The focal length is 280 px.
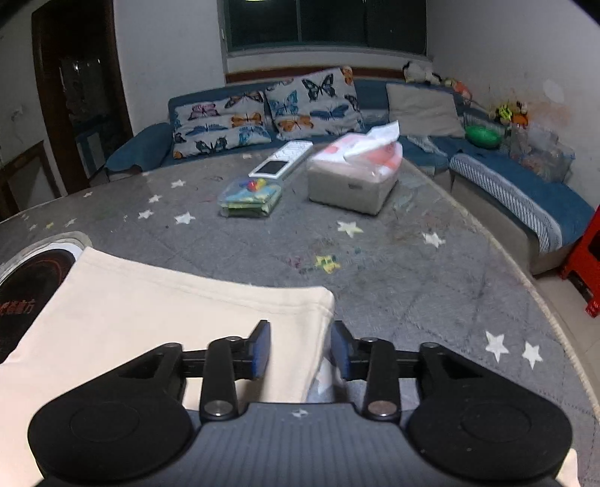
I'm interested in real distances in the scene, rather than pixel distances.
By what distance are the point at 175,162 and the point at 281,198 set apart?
1.367 meters

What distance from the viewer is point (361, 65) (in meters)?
2.027

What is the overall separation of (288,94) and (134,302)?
177.7 centimetres

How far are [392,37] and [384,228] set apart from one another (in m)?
2.986

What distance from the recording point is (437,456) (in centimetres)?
3.8

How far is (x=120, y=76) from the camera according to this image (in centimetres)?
140.6

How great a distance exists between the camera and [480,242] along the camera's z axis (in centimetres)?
25.4

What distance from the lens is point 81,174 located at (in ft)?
6.521

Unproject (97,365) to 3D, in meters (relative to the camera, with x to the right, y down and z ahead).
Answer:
(-0.152, 0.080, 0.158)

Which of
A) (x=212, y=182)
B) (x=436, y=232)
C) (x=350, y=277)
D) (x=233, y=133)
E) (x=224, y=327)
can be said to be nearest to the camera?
(x=224, y=327)

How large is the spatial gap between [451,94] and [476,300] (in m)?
2.290

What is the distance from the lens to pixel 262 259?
251 millimetres

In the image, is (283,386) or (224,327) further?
(224,327)

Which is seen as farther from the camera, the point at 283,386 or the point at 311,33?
the point at 311,33

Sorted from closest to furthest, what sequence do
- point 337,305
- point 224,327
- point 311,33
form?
point 224,327 < point 337,305 < point 311,33

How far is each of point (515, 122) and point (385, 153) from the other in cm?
190.1

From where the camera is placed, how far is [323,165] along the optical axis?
11.49 inches

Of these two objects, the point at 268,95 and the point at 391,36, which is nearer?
the point at 268,95

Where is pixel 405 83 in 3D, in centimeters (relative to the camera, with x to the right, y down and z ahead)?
(82.0, -136.3, 173.2)

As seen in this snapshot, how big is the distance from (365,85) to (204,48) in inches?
46.79

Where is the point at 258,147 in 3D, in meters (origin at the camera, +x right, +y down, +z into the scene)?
(-0.236, -0.643, 1.496)

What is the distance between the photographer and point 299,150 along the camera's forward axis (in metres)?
0.434

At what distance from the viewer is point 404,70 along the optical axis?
5.837ft
